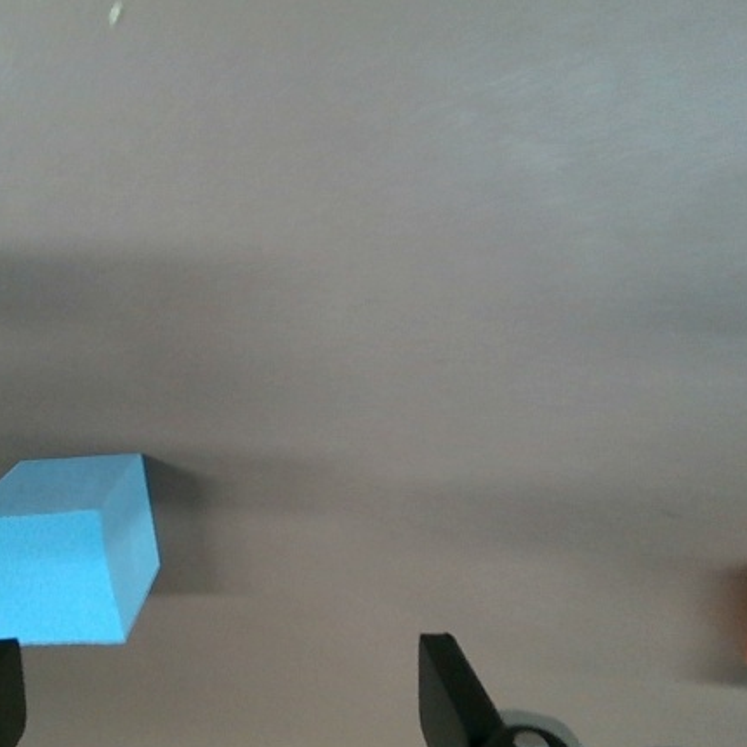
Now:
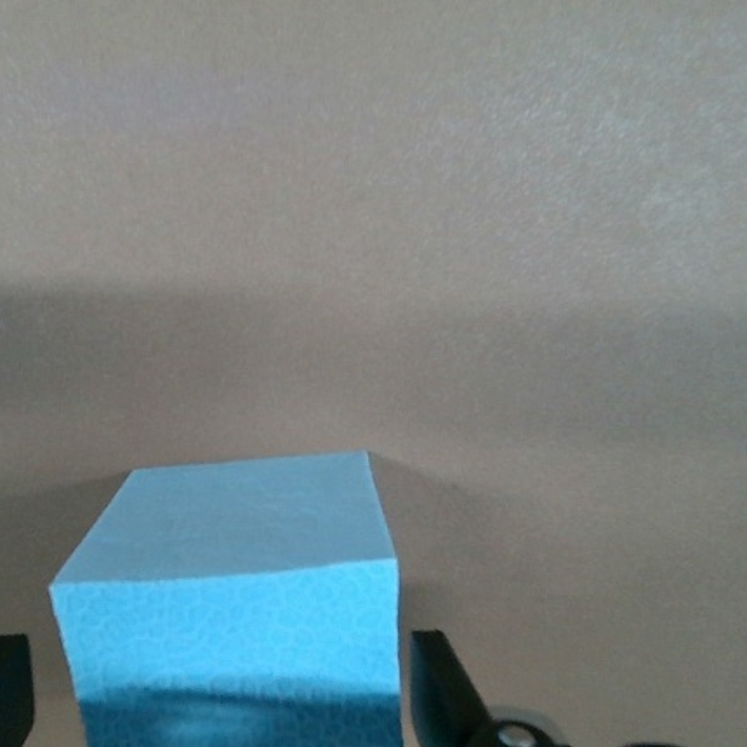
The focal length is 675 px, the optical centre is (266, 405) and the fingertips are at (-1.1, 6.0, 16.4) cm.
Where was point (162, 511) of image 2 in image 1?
[27, 482]
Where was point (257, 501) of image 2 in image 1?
[73, 478]
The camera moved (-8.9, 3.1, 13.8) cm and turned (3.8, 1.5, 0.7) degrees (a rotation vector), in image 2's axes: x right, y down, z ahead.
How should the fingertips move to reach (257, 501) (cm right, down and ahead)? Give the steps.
Match in image 1: (73, 478)
Lens distortion: small
With the camera's turn undone = (73, 478) rotated by (-3.8, -1.5, -0.7) degrees = (53, 527)
Parallax in x = 53 - 257 = -204 px
Pixels from centre = 53 - 266 = -213 px
Depth = (focal length · move right - pixels from centre · move ahead) / parallax = (675 · (-8.9) - (-213) · 13.8) / (-204) = (-6007.5 - (-2939.4)) / (-204) = -3068.1 / (-204) = 15.0 cm
Right of the camera = (x - centre x) · depth / focal length = (257 - 266) · 15.0 / 675 = -0.2 cm
Down from the camera = (y - centre y) · depth / focal length = (501 - 405) · 15.0 / 675 = 2.1 cm
Offset = (right, down, depth) - fingertips = (-0.2, 2.1, 15.0) - (-1.1, 6.0, 16.4) = (0.9, -3.9, -1.4) cm
Between the fingers? no
